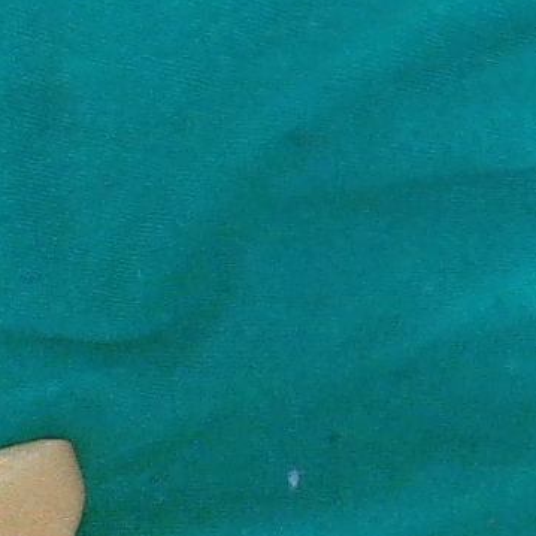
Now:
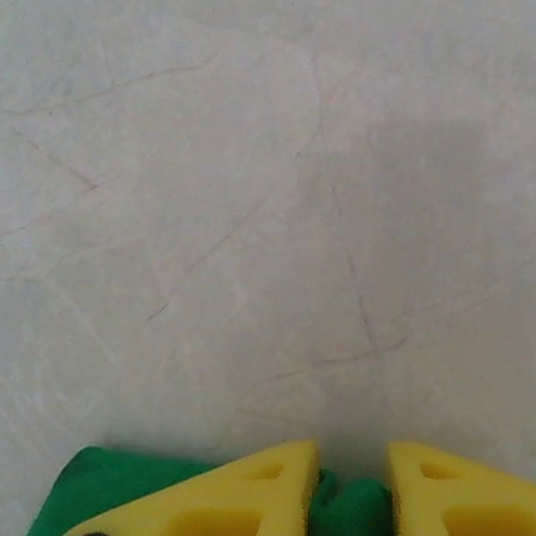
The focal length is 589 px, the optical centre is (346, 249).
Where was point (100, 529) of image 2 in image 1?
on the gripper
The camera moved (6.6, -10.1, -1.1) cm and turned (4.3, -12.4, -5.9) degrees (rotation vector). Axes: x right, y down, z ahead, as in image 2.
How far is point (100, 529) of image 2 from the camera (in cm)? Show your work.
Match in image 1: it moves with the camera, so can't triangulate
Estimated depth ≈ 6.4 cm
